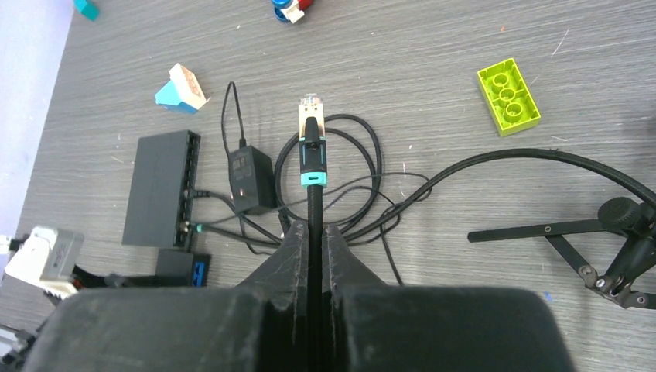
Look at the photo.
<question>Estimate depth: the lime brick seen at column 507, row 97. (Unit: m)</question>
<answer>That's 0.312 m.</answer>
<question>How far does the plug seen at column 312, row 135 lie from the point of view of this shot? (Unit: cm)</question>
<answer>Close to 14.4 cm.</answer>
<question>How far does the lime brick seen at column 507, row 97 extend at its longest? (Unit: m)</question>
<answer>About 0.068 m.</answer>
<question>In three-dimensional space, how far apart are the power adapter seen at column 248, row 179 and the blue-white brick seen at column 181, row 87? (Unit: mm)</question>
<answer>approx 205 mm</answer>
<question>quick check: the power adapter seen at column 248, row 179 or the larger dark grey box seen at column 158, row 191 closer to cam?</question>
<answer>That would be the power adapter.</answer>
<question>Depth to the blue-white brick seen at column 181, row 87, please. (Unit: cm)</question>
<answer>The depth is 47.0 cm.</answer>
